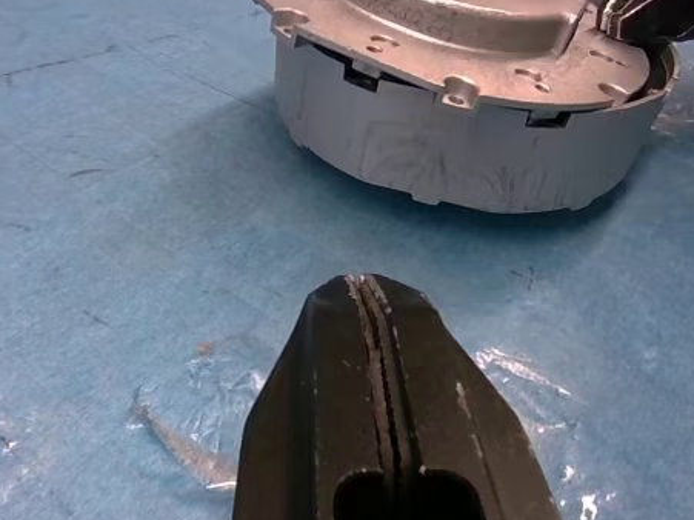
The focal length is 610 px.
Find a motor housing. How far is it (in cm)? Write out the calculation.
Pixel: (462, 143)
Opposite edges: (254, 1), (644, 139)
Size in the image = √((644 - 254)² + (139 - 1)²) = 414 px
Actual size ≈ 9.3 cm
Depth = focal length · actual size / size in the image = 610 · 9.3 / 414 = 13.7 cm
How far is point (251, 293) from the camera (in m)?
0.120
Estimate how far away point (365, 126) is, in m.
0.131
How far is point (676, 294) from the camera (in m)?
0.129
